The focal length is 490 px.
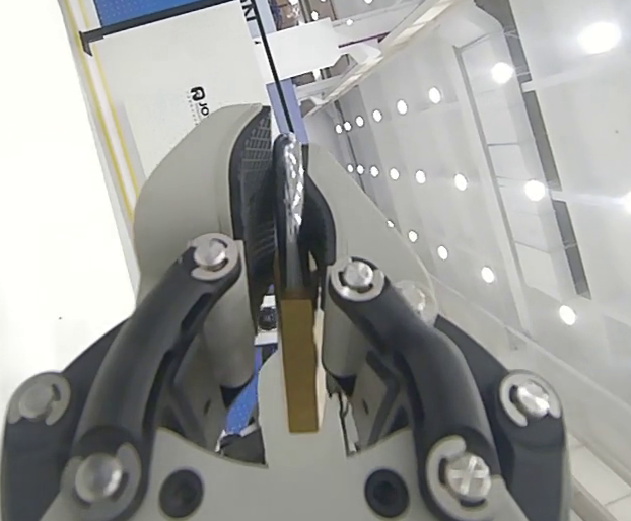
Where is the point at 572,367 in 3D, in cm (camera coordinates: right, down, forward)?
(291.9, 119.9, 589.6)

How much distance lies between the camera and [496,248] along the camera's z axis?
650.7cm

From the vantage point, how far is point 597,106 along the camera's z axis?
14.100 feet

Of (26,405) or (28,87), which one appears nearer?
(26,405)

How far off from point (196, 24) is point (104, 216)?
2.669 meters

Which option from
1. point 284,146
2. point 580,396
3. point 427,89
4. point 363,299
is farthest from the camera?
point 427,89

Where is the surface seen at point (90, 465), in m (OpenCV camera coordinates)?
(-0.028, 0.025, 0.064)

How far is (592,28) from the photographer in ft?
13.112

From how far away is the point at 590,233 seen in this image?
493.0 cm

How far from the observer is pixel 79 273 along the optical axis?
0.519 metres

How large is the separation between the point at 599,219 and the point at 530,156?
1.019 m

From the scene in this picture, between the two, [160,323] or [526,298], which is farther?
[526,298]

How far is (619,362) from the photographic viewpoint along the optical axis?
5202 millimetres

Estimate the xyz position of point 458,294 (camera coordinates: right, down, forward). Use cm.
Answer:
(212.5, 48.8, 756.8)

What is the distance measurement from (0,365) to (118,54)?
3.024 metres

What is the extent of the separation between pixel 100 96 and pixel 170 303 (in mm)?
3291

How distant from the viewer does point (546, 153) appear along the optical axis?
5.216 metres

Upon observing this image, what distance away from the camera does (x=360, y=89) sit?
7733 mm

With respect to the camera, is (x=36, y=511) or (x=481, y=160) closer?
(x=36, y=511)

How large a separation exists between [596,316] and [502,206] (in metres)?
1.598

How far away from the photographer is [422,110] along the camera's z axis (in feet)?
22.418

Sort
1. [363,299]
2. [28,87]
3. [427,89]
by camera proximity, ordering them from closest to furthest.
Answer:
[363,299] → [28,87] → [427,89]

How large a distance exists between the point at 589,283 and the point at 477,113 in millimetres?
2277
